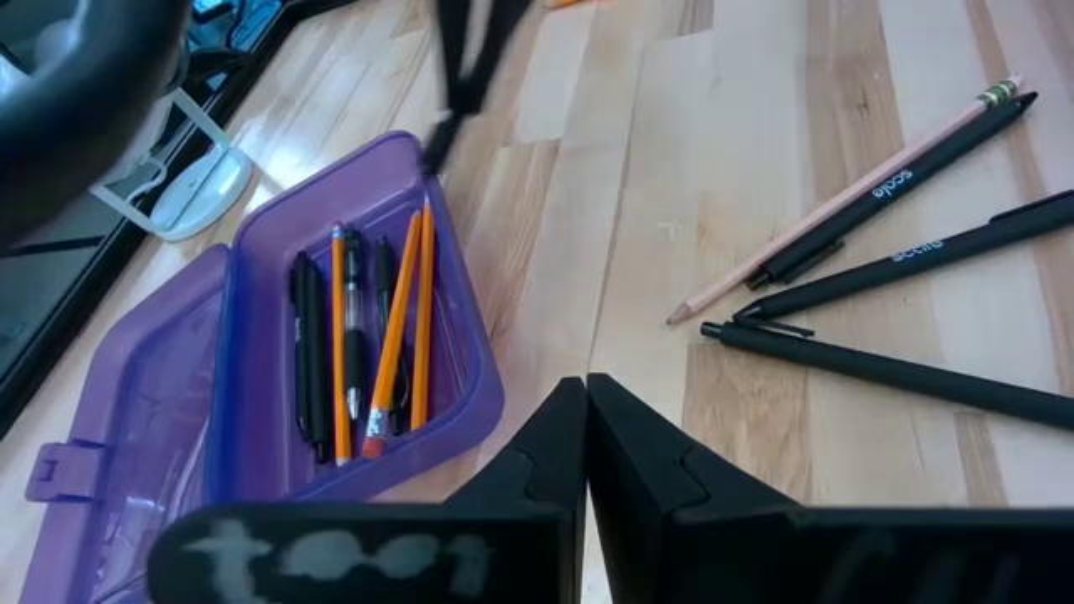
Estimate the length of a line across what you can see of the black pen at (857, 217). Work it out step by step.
Physical span ≈ 14.6 cm
Endpoints: (754, 288), (1035, 96)
Apparent span = √((1035 - 754)² + (288 - 96)²) = 340 px
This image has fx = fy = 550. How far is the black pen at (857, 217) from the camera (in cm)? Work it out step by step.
Distance = focal length × physical span / apparent span = 550 × 14.6 / 340 = 23.6 cm
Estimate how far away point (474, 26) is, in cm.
24.7
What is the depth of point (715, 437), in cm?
21.0
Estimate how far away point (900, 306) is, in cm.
20.9
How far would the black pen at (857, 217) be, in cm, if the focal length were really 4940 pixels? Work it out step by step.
Distance = focal length × physical span / apparent span = 4940 × 14.6 / 340 = 212.1 cm
